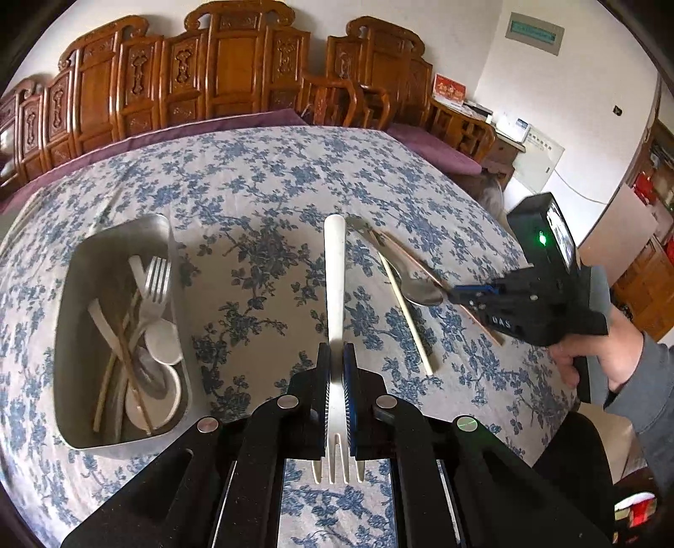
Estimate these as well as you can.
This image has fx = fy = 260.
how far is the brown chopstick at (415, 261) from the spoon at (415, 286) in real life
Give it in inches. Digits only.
1.8
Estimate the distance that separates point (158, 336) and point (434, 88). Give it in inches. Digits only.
71.9
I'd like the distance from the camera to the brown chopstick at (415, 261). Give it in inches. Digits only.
12.0
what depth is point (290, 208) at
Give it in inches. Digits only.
13.0
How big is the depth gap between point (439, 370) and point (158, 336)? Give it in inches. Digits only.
2.0
